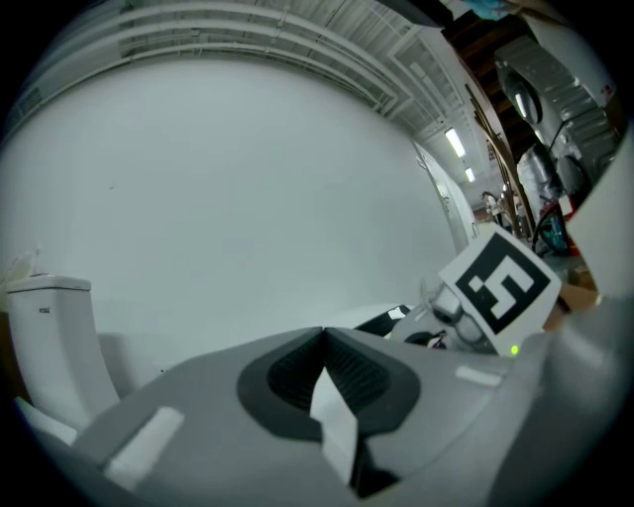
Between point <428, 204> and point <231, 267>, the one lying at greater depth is point <428, 204>.
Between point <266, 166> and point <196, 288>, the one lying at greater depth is point <266, 166>.
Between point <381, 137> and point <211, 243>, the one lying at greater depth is point <381, 137>.
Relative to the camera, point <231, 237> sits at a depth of 41 cm.
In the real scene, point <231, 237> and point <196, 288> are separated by 18 cm, point to point.
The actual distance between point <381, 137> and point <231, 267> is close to 171 cm.
